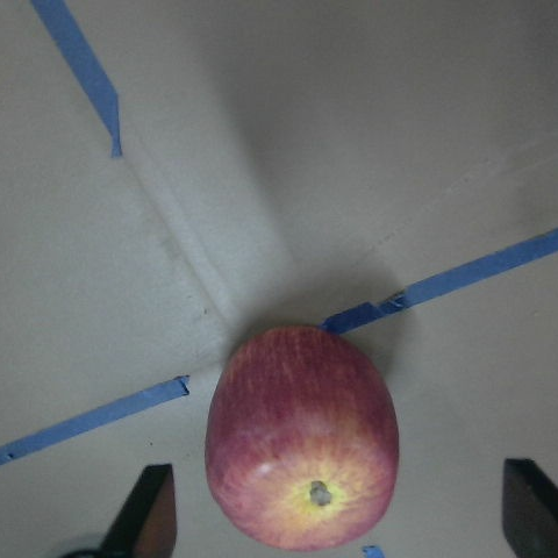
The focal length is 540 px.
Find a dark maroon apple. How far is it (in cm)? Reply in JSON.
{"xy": [301, 441], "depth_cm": 17.7}
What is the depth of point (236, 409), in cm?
18.8
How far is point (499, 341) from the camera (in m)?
0.229
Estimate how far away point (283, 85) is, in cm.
18.4
